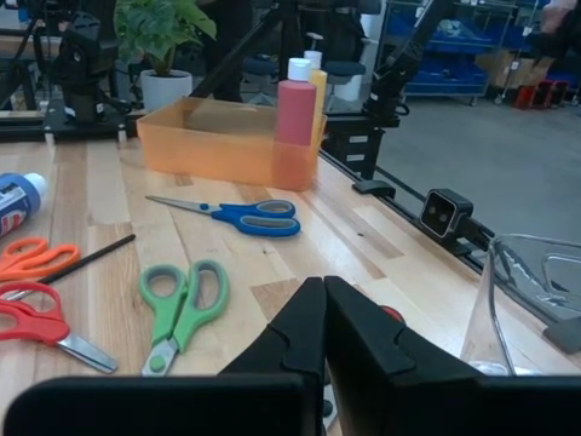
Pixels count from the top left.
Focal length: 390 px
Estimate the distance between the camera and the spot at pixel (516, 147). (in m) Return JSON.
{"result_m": 3.63}
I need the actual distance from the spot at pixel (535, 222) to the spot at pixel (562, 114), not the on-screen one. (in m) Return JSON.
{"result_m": 3.70}
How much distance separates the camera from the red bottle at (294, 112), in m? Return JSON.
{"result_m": 0.49}
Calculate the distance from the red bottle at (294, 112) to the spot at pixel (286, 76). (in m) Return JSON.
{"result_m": 0.28}
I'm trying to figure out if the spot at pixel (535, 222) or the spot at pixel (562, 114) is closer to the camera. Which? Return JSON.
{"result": "spot at pixel (535, 222)"}
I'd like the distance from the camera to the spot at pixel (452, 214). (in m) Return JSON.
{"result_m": 0.43}
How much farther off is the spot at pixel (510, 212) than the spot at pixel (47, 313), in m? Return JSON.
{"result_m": 2.10}
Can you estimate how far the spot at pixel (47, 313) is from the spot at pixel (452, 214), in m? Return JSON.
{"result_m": 0.40}
